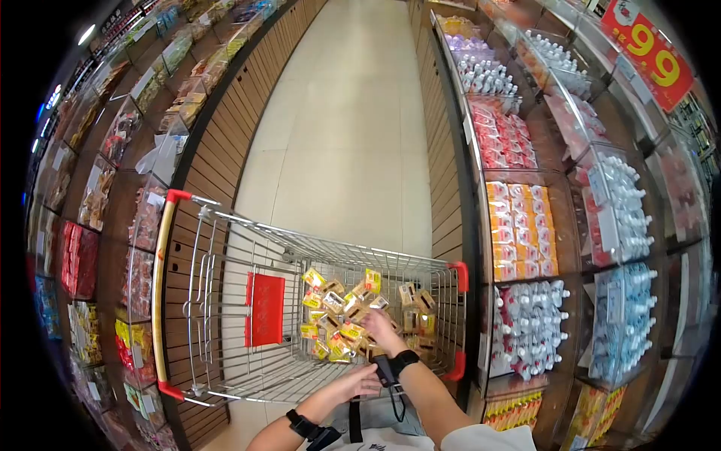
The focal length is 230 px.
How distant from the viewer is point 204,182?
967 mm

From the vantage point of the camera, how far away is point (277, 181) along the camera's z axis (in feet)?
4.62

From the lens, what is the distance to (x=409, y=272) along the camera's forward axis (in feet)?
2.73

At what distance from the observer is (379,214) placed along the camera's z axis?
1.40m

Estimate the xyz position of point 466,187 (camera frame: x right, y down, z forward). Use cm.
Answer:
(31.9, -11.4, 77.5)

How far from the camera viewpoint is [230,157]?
1.21 m

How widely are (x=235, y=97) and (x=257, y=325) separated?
136.4cm

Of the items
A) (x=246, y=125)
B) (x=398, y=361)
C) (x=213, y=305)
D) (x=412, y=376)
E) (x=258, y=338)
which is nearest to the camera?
(x=412, y=376)

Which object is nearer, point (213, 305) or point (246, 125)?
point (213, 305)

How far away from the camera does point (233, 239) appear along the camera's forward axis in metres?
1.26

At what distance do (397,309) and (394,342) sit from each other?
0.35m

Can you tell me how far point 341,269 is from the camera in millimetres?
866

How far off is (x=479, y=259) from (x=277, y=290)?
63.6 cm

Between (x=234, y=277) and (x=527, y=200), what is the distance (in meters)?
1.52

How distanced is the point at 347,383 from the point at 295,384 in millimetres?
283

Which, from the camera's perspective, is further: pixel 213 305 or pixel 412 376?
pixel 213 305

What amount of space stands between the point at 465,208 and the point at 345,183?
2.904ft

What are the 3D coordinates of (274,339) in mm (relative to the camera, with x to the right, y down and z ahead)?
(-313, 370, 591)

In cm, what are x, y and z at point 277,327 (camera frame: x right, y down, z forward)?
(-30.6, 33.6, 61.6)

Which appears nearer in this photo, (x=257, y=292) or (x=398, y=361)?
(x=398, y=361)

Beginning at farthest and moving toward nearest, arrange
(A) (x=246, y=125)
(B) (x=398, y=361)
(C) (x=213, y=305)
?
(A) (x=246, y=125)
(C) (x=213, y=305)
(B) (x=398, y=361)

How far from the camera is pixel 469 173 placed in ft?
2.49

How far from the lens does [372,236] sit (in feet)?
4.39
